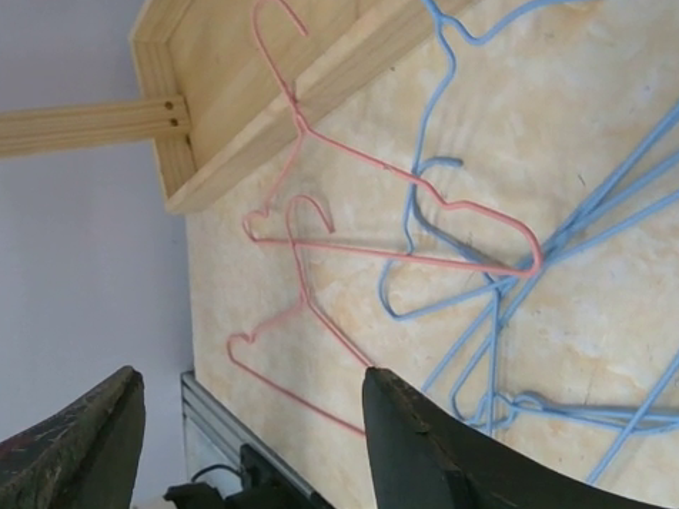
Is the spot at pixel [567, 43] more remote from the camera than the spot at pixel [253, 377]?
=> no
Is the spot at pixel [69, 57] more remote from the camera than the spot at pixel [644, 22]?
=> yes
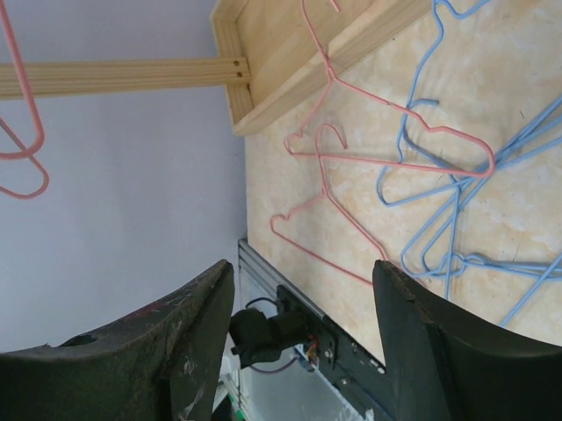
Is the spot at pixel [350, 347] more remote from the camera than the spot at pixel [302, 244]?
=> no
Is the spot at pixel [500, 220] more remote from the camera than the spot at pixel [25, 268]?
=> no
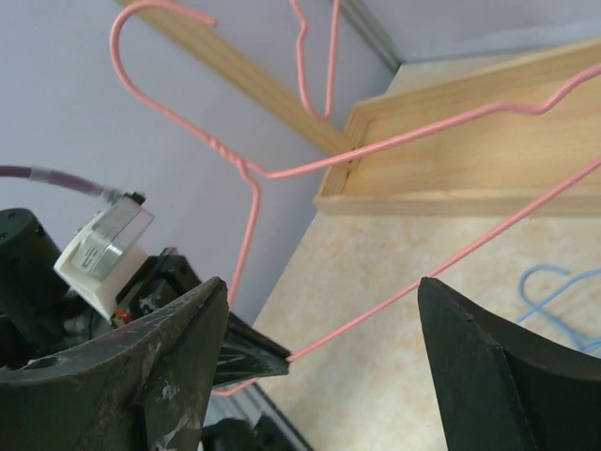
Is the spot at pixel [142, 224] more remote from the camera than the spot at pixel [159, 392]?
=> yes
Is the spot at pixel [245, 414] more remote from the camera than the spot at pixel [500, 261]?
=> yes
